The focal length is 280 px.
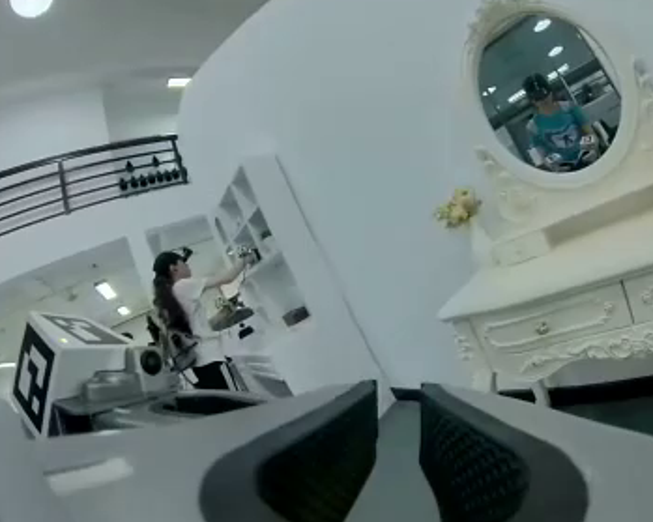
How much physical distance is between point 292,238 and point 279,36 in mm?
1254

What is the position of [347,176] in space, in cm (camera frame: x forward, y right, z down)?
(143.7, 9.7, -43.6)

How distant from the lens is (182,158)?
11.552ft

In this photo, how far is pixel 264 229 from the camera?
6.088 feet

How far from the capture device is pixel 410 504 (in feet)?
3.255

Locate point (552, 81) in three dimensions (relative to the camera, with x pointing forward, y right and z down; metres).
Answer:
(0.607, 0.678, -0.574)

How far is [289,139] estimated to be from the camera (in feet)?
5.602

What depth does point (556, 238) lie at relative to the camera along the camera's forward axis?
679mm

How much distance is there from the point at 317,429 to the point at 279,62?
1961mm

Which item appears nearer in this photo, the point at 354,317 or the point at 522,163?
the point at 522,163

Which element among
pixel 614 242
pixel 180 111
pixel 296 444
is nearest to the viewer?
pixel 296 444

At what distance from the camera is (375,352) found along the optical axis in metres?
1.793

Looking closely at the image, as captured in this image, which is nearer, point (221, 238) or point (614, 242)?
point (614, 242)

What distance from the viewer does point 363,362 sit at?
5.890 ft

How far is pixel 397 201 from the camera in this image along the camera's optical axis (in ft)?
4.090

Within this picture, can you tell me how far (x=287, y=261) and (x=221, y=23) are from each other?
4.980 metres

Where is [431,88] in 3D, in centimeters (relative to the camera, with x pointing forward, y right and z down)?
(92.7, 37.4, -66.5)

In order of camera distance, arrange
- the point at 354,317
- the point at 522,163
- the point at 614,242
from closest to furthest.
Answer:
1. the point at 614,242
2. the point at 522,163
3. the point at 354,317

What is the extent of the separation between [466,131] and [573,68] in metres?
0.424

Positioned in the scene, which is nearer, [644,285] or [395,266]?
[644,285]

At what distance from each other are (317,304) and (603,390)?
1.551 m

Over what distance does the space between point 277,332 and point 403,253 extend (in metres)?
1.352

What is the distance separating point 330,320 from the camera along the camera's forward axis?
1760mm
